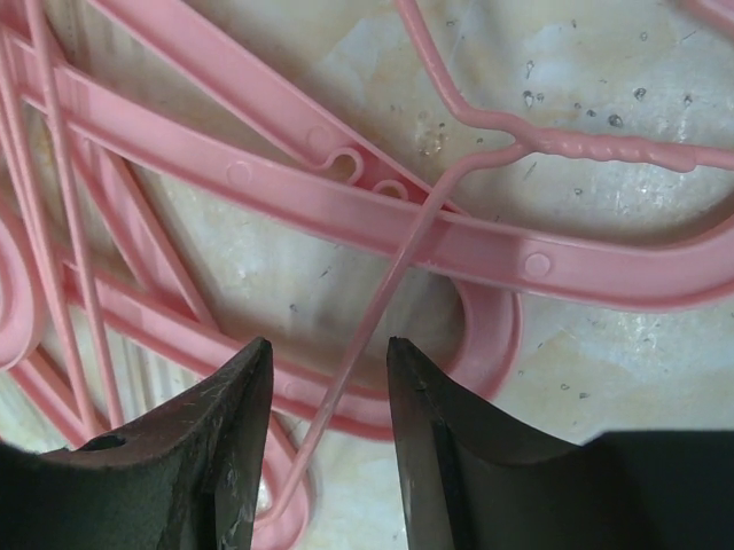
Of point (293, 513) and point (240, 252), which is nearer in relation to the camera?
point (240, 252)

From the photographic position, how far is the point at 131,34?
14.8 cm

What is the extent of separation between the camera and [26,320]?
175 millimetres

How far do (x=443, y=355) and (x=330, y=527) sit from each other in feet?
0.286

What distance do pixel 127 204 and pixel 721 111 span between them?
0.552 ft

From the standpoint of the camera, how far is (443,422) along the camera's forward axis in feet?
0.274

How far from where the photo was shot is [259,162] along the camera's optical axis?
13.8cm

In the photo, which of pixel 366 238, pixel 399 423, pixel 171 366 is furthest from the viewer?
pixel 171 366

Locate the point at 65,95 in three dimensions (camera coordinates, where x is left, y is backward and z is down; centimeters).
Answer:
(9.2, -14.7, -5.5)

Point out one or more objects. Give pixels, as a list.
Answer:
- thin pink wire hanger [374, 311]

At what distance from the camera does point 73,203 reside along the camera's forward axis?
0.525 feet

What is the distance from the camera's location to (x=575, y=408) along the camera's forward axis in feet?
0.482

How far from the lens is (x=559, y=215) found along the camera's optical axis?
0.132 meters

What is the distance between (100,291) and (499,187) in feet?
0.446

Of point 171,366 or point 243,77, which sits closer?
point 243,77

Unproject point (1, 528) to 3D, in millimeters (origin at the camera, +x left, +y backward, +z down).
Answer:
(24, -31, 17)

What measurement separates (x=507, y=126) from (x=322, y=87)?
0.051 meters

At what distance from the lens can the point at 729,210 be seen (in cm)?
12.1
